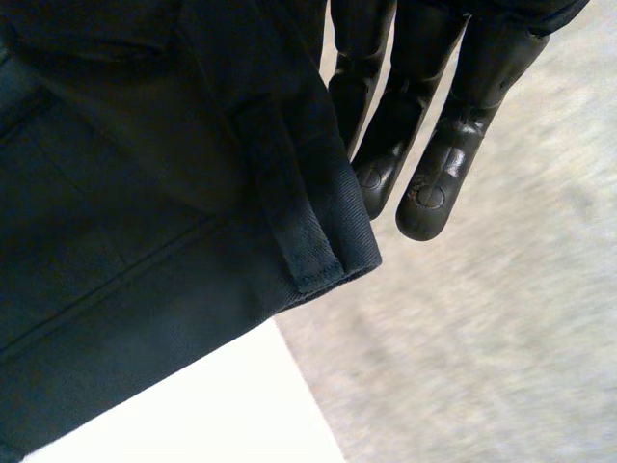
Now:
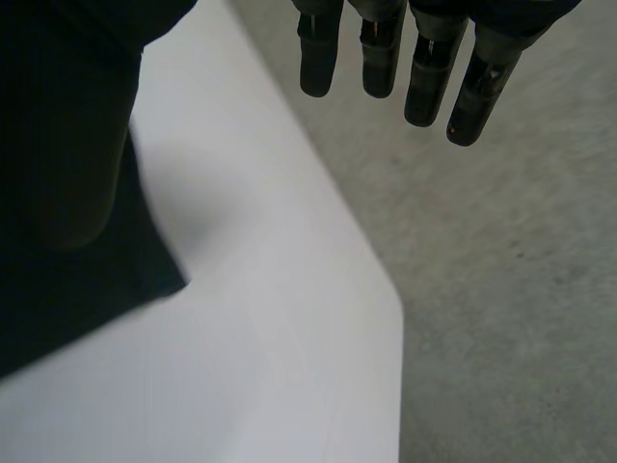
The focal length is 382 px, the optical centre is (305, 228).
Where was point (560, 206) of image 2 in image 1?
[501, 432]
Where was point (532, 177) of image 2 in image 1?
[473, 402]
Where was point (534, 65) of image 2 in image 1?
[461, 311]
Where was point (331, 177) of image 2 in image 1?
[303, 381]
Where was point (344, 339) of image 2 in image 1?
out of view
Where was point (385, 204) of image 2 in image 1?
[349, 411]
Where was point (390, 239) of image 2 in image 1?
[354, 444]
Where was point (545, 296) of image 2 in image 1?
out of view
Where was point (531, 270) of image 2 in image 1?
out of view
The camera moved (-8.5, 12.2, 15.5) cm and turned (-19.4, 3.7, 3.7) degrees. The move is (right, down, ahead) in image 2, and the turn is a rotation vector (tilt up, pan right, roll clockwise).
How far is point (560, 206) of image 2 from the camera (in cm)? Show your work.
In image 1: (501, 432)
Lens distortion: small
Corrected for the turn = (501, 432) rotated by (19.4, -3.7, -3.7) degrees = (460, 273)
Shift in x = 460 - 560 = -100 px
Pixels from centre = 460 - 305 = 155 px
Depth = (focal length × move right - pixels from centre × move ahead) / shift = (382 × (-8.5) - 155 × 15.5) / (-100) = (-3247 - 2402.5) / (-100) = -5649.5 / (-100) = 56.5 cm
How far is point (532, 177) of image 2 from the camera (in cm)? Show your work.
In image 1: (473, 402)
Lens distortion: small
Corrected for the turn = (473, 402) rotated by (19.4, -3.7, -3.7) degrees = (438, 251)
Shift in x = 438 - 532 = -94 px
Pixels from centre = 438 - 305 = 133 px
Depth = (focal length × move right - pixels from centre × move ahead) / shift = (382 × (-8.5) - 133 × 15.5) / (-94) = (-3247 - 2061.5) / (-94) = -5308.5 / (-94) = 56.5 cm
